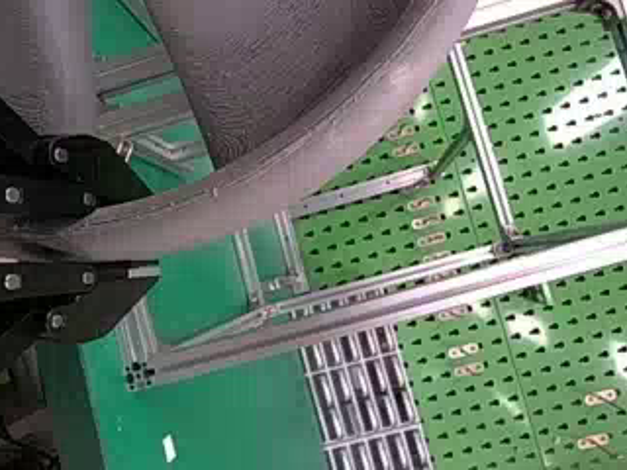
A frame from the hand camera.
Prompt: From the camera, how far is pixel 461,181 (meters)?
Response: 1.116m

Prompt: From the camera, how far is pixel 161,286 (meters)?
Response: 0.414m

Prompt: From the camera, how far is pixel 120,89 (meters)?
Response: 0.342m

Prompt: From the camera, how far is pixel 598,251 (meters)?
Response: 0.283m

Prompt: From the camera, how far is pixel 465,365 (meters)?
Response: 1.083m

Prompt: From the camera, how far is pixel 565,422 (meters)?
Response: 1.048m

